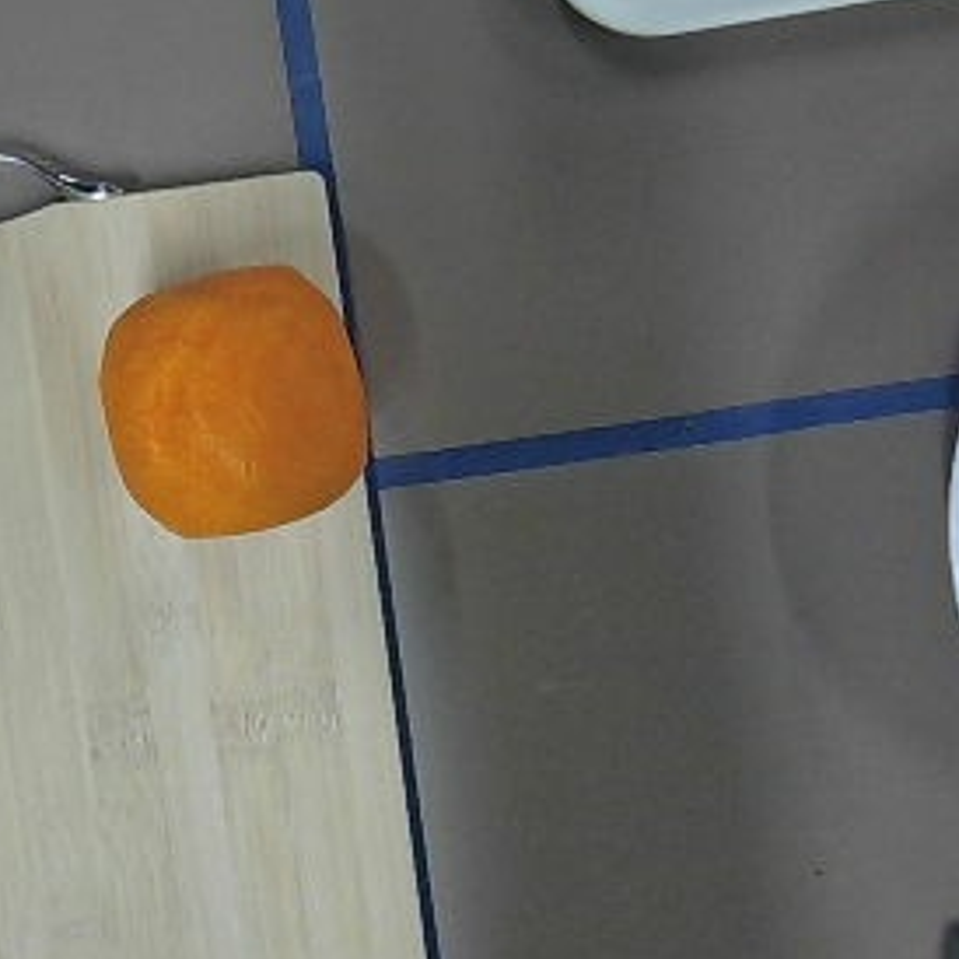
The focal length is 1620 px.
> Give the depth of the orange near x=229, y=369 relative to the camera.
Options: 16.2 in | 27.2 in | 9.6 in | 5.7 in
16.2 in
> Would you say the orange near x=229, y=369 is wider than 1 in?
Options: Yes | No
Yes
